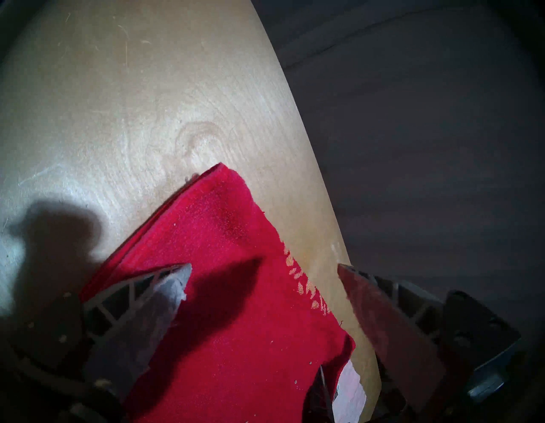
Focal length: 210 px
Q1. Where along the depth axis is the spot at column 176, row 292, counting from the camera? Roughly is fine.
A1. About 10 centimeters.

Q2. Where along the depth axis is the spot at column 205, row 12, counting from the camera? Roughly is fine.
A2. About 18 centimeters.

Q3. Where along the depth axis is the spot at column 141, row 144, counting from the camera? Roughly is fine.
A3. About 13 centimeters.

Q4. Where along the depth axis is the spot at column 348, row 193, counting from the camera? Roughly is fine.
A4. About 91 centimeters.

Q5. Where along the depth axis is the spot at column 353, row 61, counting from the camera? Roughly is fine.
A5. About 63 centimeters.

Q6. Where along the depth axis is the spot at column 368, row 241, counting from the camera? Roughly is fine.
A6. About 97 centimeters.

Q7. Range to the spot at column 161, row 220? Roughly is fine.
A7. About 12 centimeters.

